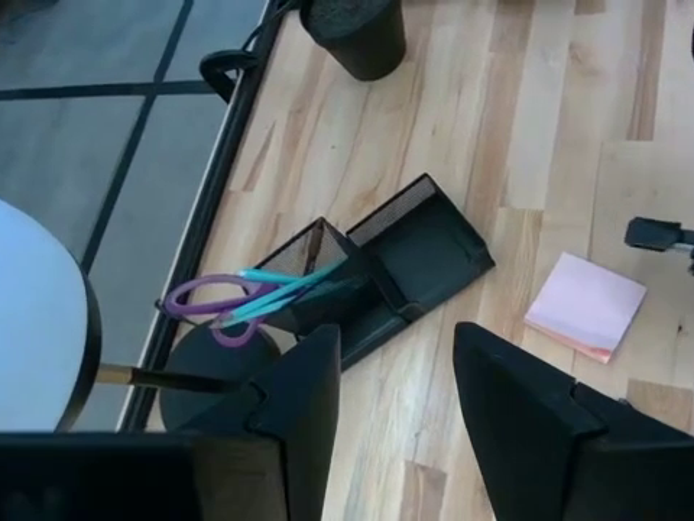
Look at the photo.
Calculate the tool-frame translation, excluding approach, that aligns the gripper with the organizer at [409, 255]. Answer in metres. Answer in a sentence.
To center the organizer at [409, 255] on the tool axis, the gripper moves 0.044 m to the right and 0.105 m down.
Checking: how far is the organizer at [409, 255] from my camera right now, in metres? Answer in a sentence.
The organizer has a depth from the camera of 0.496 m.
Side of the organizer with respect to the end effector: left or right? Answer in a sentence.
With respect to the fingers, the organizer is located on the right.
